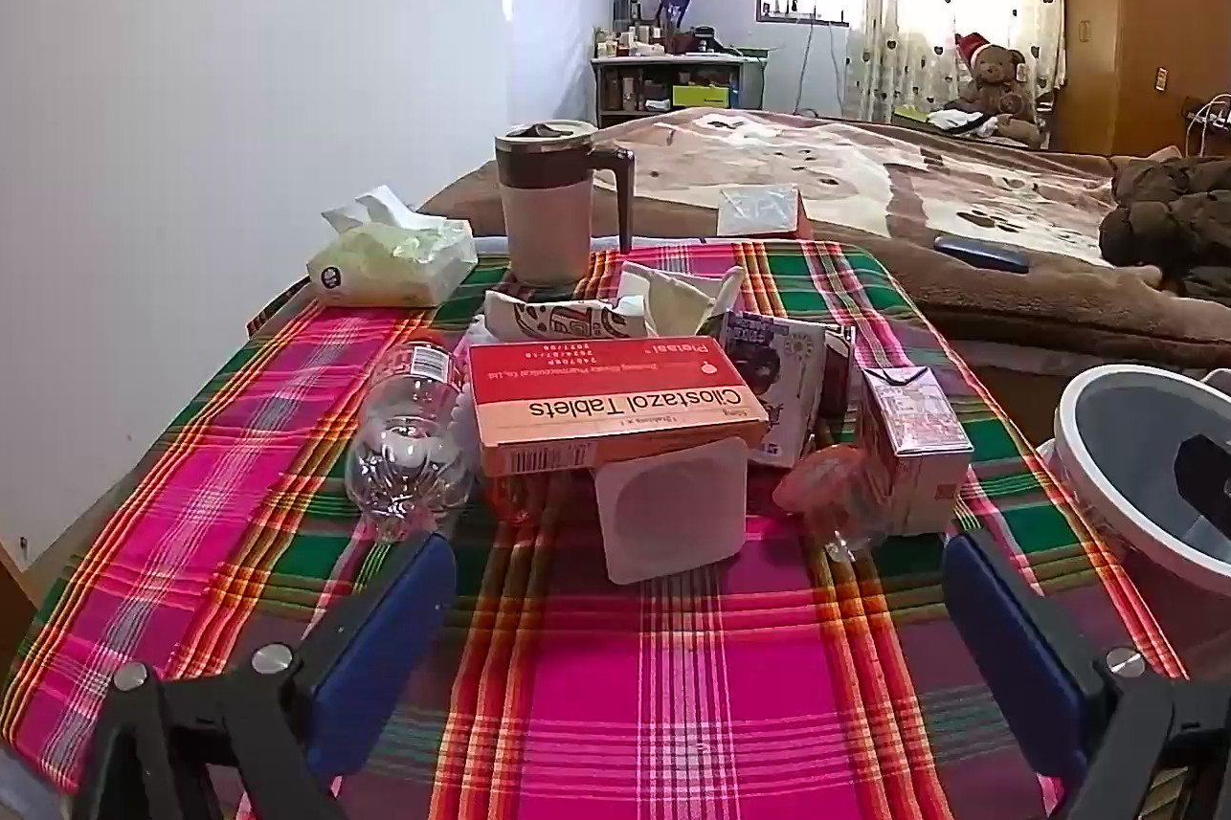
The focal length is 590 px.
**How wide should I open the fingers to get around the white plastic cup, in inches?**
2.4

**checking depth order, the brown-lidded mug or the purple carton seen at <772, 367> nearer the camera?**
purple carton

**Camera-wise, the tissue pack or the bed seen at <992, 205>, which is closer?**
tissue pack

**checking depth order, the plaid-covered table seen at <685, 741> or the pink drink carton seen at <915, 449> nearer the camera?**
plaid-covered table

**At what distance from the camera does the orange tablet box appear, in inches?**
8.4

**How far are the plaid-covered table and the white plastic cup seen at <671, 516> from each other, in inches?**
3.5

